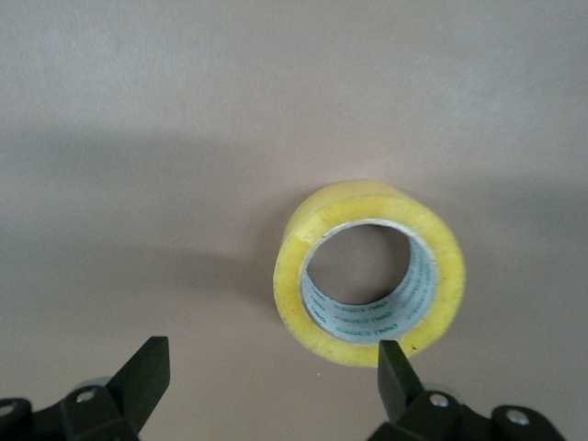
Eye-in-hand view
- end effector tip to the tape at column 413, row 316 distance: 0.10 m
